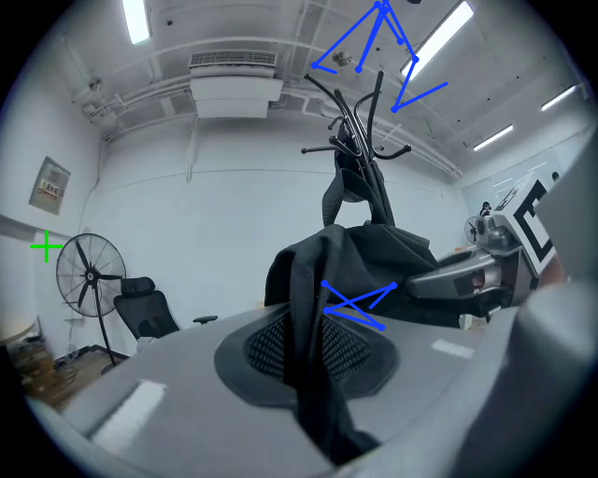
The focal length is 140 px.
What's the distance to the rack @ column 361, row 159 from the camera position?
Approximately 1 ft.
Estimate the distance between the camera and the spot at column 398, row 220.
Approximately 6 ft.
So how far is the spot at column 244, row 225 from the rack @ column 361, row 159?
Approximately 4 ft.
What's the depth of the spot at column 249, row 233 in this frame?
Approximately 4 ft.
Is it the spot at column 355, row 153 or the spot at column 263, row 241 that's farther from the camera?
The spot at column 263, row 241.
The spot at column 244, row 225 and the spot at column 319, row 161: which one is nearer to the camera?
The spot at column 244, row 225.
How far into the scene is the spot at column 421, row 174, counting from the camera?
Approximately 8 ft.
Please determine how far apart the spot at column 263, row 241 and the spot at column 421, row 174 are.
Approximately 11 ft.
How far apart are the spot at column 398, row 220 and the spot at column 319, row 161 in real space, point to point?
Approximately 5 ft.
